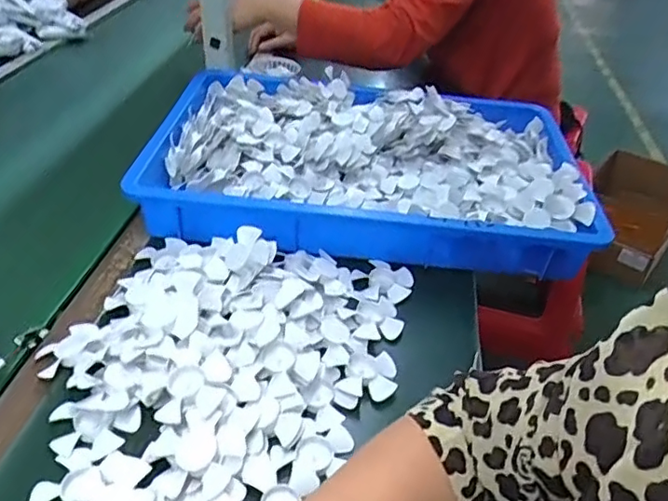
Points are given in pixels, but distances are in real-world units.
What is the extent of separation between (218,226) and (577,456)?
471 mm

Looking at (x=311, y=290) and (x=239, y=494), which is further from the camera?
(x=311, y=290)

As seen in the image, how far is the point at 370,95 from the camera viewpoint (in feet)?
3.02

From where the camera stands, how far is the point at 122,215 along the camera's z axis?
0.72 m

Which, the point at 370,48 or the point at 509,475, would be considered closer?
the point at 509,475

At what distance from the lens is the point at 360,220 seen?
2.116 ft

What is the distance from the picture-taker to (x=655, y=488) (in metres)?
0.25

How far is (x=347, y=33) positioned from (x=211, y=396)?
730 mm

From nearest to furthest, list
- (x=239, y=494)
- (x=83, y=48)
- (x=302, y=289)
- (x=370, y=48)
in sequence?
(x=239, y=494) < (x=302, y=289) < (x=370, y=48) < (x=83, y=48)

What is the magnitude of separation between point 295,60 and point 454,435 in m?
0.82

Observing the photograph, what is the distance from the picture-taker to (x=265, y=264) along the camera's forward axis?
0.60m

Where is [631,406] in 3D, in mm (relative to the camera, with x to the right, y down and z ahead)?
(145, 76, 280)

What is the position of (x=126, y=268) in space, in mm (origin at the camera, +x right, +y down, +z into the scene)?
(-237, 21, 653)

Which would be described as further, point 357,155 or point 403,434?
point 357,155

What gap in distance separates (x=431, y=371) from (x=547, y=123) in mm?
470

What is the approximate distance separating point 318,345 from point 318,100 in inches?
17.02

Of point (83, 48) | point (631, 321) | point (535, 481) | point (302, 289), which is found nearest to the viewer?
point (631, 321)

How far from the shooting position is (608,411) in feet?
0.96

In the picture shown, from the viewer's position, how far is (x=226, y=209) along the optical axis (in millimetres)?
648

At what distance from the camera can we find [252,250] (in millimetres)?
607

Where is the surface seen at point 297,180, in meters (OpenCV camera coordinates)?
(-0.048, -0.092, 0.752)

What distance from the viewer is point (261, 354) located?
52.4 cm

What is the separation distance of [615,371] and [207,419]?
0.31m
